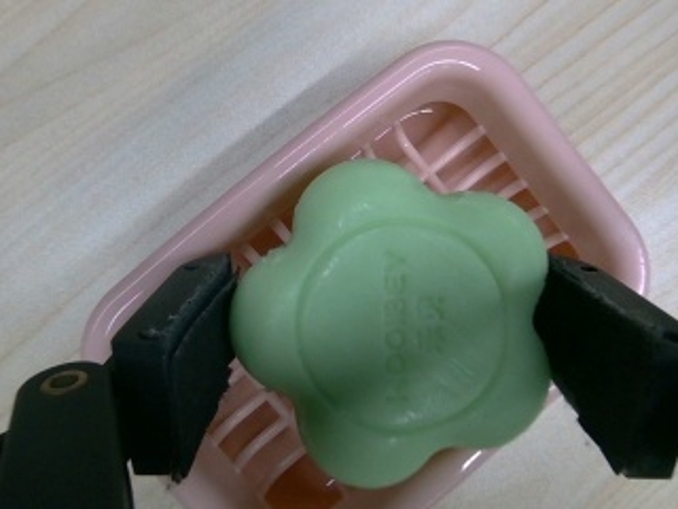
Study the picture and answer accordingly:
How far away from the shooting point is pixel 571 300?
0.082 metres

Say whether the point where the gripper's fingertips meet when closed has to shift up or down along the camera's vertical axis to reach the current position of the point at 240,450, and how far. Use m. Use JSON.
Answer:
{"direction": "down", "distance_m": 0.046}

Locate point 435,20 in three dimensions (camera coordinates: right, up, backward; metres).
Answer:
(0.029, 0.071, -0.137)

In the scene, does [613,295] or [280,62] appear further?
[280,62]

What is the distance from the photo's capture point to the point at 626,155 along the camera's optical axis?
0.142m

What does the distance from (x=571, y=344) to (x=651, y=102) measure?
105 millimetres

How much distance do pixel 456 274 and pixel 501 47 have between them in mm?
95

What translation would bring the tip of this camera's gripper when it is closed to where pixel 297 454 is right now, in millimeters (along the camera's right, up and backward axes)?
(-22, -48, -11)

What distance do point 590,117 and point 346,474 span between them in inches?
5.03

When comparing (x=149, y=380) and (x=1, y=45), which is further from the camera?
(x=1, y=45)

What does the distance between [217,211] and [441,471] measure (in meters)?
0.077

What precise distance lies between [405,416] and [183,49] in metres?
0.117

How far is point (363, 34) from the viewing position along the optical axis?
0.445 ft

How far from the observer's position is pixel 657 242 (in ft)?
0.470

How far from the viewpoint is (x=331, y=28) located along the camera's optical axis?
13.5cm

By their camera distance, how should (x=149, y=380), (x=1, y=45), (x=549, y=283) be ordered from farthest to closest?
(x=1, y=45) > (x=549, y=283) > (x=149, y=380)

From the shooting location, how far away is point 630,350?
0.228ft

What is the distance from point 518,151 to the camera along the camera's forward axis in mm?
113

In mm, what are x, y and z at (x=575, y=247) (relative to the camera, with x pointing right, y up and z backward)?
(61, 2, -118)

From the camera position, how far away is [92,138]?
0.131 m

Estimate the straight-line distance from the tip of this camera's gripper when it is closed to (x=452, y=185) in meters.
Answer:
0.036

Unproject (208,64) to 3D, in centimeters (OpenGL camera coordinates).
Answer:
(-3.8, 5.5, -13.3)

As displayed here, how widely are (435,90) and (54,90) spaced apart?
10.7 centimetres

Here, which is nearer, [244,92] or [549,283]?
[549,283]

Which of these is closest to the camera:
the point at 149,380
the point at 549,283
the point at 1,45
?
the point at 149,380

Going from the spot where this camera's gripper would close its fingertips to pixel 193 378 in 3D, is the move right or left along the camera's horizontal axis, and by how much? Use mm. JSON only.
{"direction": "left", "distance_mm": 34}

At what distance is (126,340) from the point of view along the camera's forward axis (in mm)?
65
